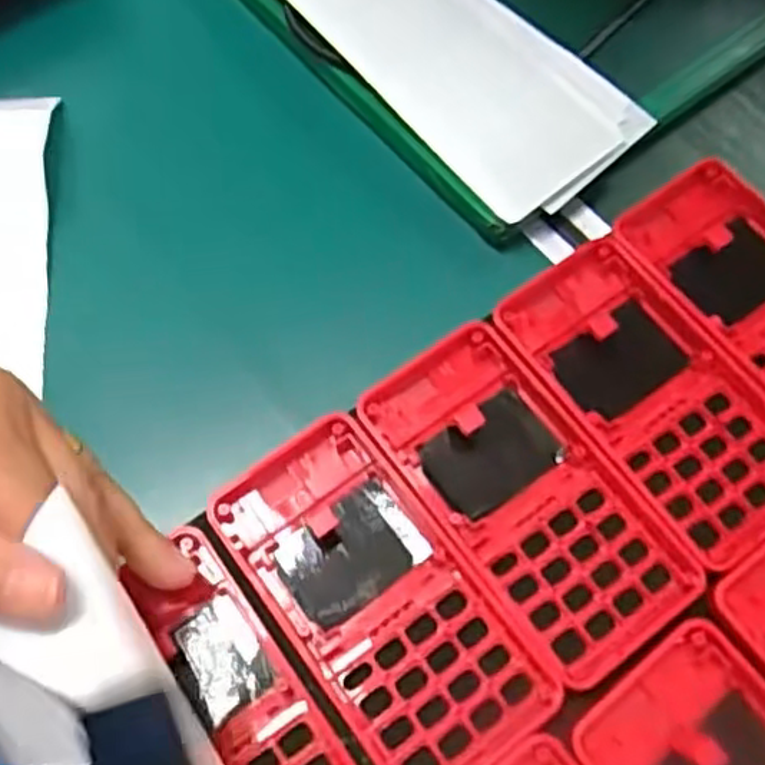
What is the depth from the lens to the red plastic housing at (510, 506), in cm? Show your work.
Opposite edges: (404, 366), (645, 644)
Physical span parallel to the image plane ≈ 13.0 cm
Apparent span = √((645 − 404)² + (644 − 366)²) = 368 px
Focal length ≈ 870 px
Depth = focal length × physical span / apparent span = 870 × 13.0 / 368 = 30.7 cm
